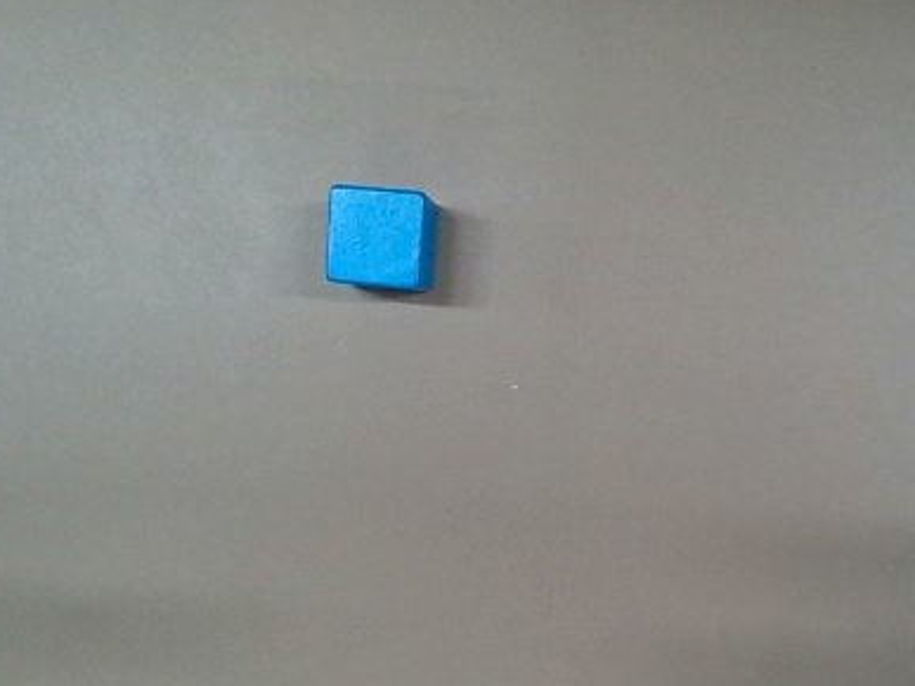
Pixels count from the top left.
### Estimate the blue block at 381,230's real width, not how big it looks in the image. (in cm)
5.4 centimetres

